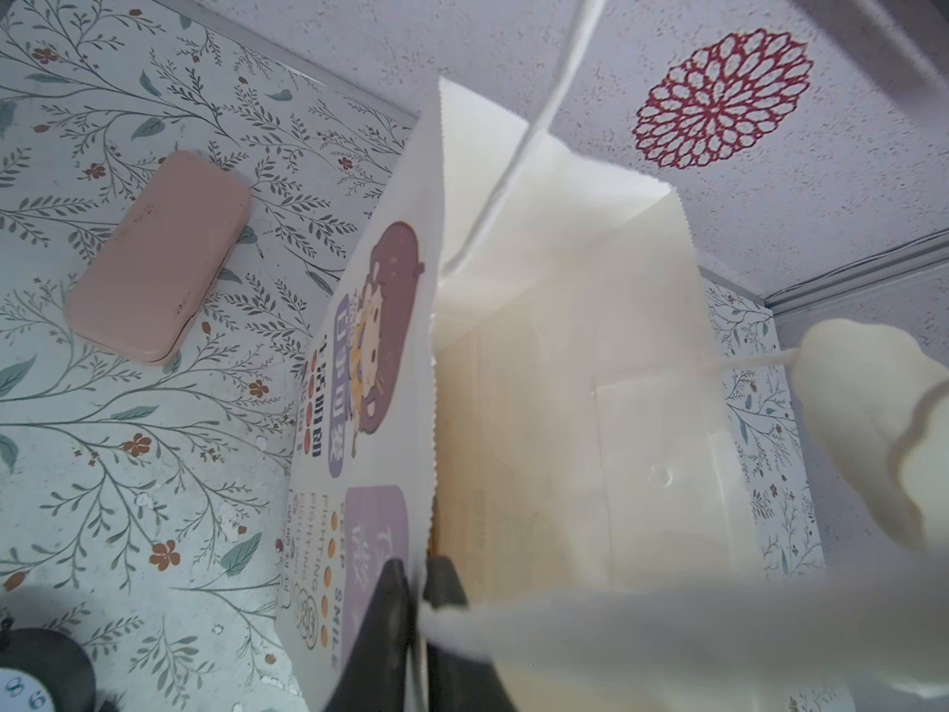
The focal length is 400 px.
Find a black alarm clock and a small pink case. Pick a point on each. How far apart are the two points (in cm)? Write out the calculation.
Black alarm clock: pixel (25, 671), depth: about 21.5 cm
Small pink case: pixel (136, 298), depth: about 29.1 cm
Difference across the image: about 19.9 cm
Depth difference = 29.1 - 21.5 = 7.6 cm
Distance = sqrt(difference across the image^2 + depth difference^2) = sqrt(19.9^2 + 7.6^2) = 21.3 cm
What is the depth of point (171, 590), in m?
0.278
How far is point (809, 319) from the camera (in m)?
0.739
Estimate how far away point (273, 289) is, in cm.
36.4
